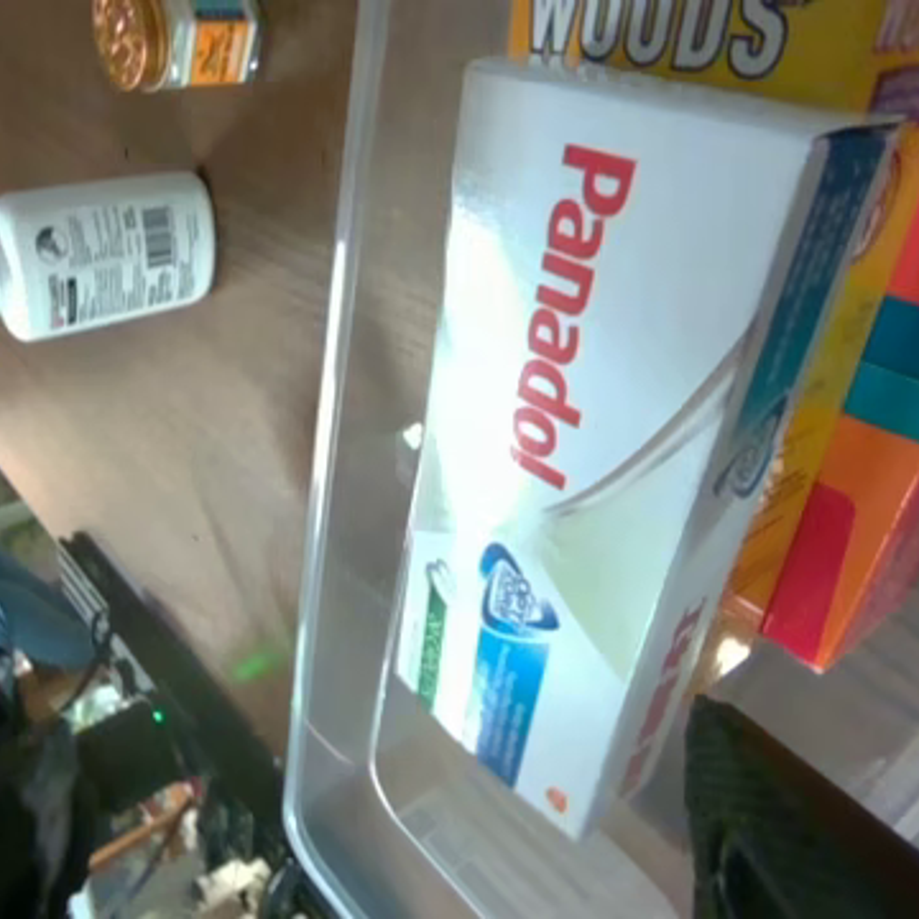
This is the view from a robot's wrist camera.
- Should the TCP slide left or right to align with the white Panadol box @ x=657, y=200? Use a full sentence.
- Relative to my fingers, the white Panadol box @ x=657, y=200 is on my right.
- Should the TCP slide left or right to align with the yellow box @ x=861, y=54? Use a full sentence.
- Relative to my fingers, the yellow box @ x=861, y=54 is on my right.
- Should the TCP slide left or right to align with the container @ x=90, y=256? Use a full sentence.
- Relative to my fingers, the container @ x=90, y=256 is on my left.
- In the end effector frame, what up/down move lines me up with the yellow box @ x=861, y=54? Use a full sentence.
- Looking through the wrist camera, the vertical separation between the gripper's forward line and the yellow box @ x=861, y=54 is 2.9 inches up.
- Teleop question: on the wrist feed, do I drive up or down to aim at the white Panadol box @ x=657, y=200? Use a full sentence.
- The gripper, to aim squarely at the white Panadol box @ x=657, y=200, must move in the image up.
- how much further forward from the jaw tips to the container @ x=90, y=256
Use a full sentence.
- Depth-wise, along the approach, the container @ x=90, y=256 lies in front of the fingers by 11.1 inches.
